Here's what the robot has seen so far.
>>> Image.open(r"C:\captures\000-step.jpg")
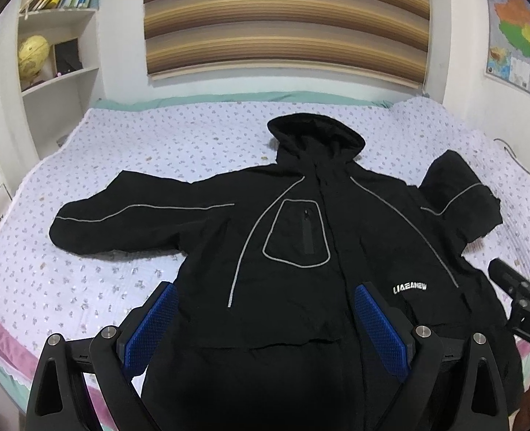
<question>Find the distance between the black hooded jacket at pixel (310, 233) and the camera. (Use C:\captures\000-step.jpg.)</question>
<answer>Approximately 37 centimeters.</answer>
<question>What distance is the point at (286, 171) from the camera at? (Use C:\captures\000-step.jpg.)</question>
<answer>Somewhere near 50 centimeters.</answer>
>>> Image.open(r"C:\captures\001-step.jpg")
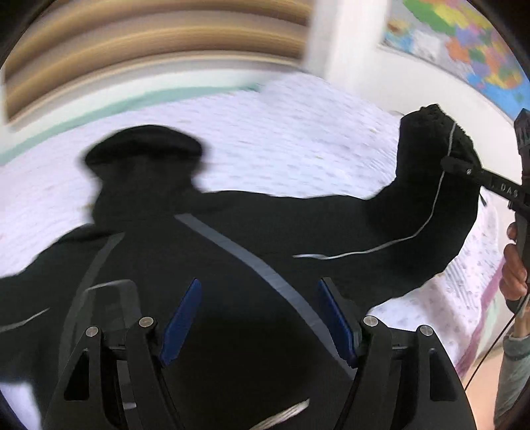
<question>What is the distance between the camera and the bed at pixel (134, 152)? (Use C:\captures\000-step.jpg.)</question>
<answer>Approximately 63 centimeters.</answer>
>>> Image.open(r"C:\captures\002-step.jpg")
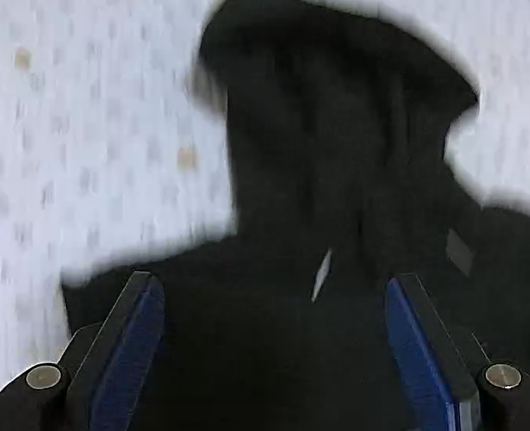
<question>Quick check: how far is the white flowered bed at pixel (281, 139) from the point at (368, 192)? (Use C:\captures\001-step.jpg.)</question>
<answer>27 centimeters</answer>
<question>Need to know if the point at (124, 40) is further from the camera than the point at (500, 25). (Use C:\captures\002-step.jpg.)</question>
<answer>no</answer>
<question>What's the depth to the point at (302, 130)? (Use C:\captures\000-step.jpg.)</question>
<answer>Estimated at 60 centimeters.</answer>
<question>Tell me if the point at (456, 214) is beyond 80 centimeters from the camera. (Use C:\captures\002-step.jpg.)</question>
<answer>no</answer>
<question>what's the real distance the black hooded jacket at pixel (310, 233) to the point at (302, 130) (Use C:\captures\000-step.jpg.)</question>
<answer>Best guess: 36 centimeters.</answer>
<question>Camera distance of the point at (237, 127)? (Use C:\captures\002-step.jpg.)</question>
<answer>The camera is 38 centimeters from the point at (237, 127).</answer>
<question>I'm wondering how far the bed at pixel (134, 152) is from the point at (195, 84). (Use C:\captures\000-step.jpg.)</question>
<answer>49 centimeters or so.</answer>
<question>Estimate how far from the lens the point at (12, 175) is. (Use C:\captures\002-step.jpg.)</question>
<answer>Somewhere near 34 centimeters.</answer>
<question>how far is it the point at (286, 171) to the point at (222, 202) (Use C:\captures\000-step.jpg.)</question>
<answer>Around 17 centimeters, point to point.</answer>
